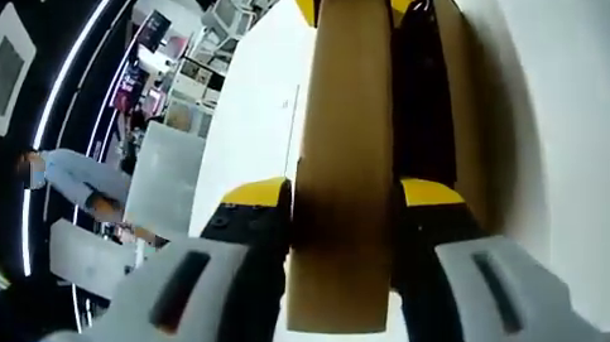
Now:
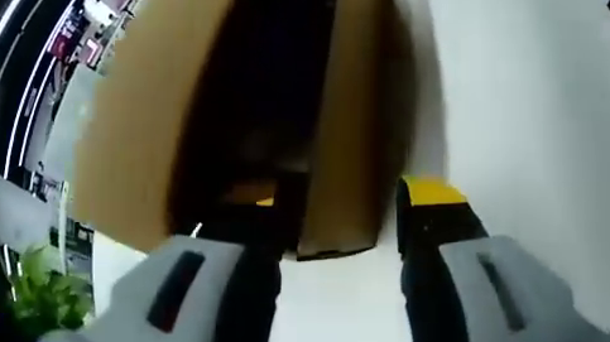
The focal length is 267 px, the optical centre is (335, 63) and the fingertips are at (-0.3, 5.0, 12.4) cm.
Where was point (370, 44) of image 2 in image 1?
[465, 79]
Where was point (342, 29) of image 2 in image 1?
[452, 79]
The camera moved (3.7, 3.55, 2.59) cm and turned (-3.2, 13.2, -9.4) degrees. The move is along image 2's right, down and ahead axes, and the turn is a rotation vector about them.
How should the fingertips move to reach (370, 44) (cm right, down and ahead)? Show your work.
Same point in image 1: (465, 79)
Lens distortion: too large to triangulate
Depth: about 22.0 cm
Right of the camera = (x - centre x) * depth / focal length = (370 - 335) * 22.0 / 267 = 2.9 cm
Down from the camera = (y - centre y) * depth / focal length = (44 - 63) * 22.0 / 267 = -1.6 cm
From the fingertips = (right, down, depth) - fingertips = (2.9, -1.6, 22.0) - (-0.3, 5.0, 12.4) = (3.2, -6.6, 9.6) cm
Would closing now pinch that exact spot? no
